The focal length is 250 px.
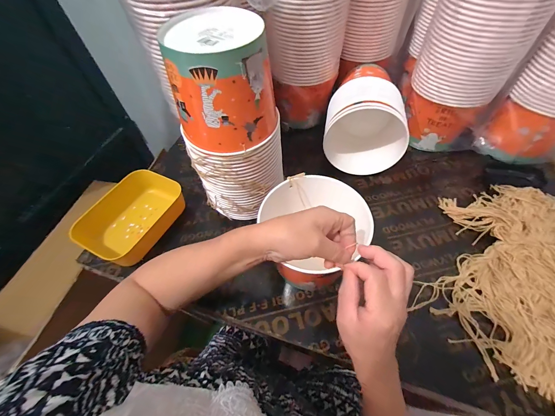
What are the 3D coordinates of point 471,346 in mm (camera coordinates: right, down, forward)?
(289, 207, 368)

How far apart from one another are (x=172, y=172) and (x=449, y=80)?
63.0cm

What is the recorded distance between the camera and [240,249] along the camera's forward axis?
0.299m

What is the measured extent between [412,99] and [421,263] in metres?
0.369

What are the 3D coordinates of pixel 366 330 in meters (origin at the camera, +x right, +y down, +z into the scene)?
(0.094, 0.129, 0.259)

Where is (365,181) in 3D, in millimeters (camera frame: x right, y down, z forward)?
(203, -61, 573)

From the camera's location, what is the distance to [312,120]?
66.9 centimetres

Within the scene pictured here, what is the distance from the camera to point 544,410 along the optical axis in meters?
0.325

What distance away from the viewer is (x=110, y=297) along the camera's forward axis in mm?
320

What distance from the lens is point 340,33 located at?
519 mm

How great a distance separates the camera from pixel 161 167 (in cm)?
63.1

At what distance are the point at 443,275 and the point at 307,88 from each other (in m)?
0.488

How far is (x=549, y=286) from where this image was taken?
1.261 feet

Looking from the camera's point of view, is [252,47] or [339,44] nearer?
[252,47]

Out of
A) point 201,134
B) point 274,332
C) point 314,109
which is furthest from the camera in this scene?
point 314,109

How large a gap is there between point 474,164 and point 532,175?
0.343 feet

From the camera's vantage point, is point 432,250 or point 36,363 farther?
point 432,250

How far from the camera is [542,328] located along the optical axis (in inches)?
14.19

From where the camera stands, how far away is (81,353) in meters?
0.229

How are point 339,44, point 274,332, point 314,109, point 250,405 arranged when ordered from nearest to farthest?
point 250,405
point 274,332
point 339,44
point 314,109

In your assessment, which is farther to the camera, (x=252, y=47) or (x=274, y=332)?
(x=274, y=332)

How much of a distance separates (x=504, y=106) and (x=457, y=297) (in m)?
0.419

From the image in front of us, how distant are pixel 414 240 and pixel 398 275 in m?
0.253
